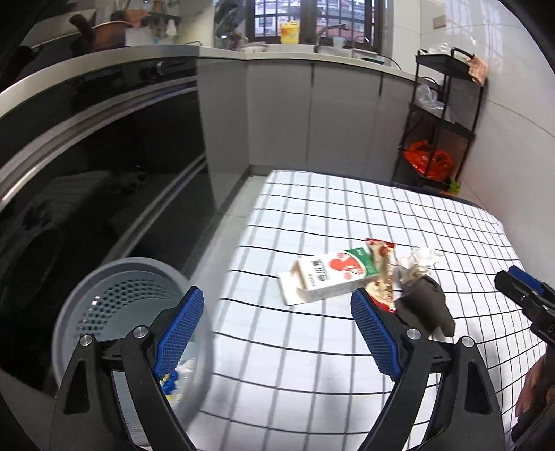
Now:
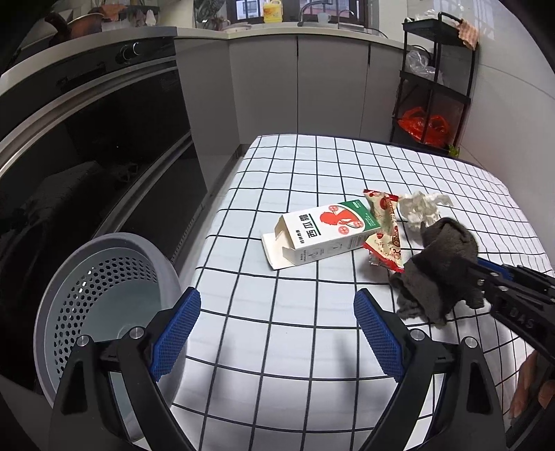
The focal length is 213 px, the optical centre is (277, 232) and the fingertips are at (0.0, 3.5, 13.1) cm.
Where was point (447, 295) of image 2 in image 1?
[426, 325]
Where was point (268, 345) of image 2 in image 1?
[281, 366]
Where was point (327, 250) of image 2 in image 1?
[334, 291]
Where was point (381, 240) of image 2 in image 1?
[378, 287]
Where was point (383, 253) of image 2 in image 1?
[379, 298]
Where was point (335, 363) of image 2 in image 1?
[336, 381]
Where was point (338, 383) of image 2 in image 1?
[339, 397]
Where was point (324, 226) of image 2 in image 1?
[332, 271]
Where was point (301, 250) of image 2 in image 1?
[312, 291]
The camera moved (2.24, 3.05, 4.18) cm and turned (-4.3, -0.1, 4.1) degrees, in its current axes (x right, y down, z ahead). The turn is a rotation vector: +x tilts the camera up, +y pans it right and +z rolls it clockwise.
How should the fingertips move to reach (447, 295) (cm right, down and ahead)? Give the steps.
In image 1: (426, 325)
Lens distortion: too large to triangulate
Depth ≈ 15.7 cm
Right of the camera ≈ 17.2 cm
Down from the camera ≈ 6.4 cm
From the fingertips = (right, down, depth) - fingertips = (17.2, 6.4, 15.7) - (0.0, 3.5, 13.1) = (17.2, 2.9, 2.6) cm
Between the fingers? no
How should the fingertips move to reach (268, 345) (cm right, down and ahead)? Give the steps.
In image 1: (281, 366)
Lens distortion: too large to triangulate
Depth ≈ 16.1 cm
Right of the camera ≈ -0.8 cm
Down from the camera ≈ 9.5 cm
From the fingertips = (right, down, depth) - fingertips = (-0.8, 9.5, 16.1) - (0.0, 3.5, 13.1) = (-0.8, 6.0, 3.0) cm
Between the fingers? no
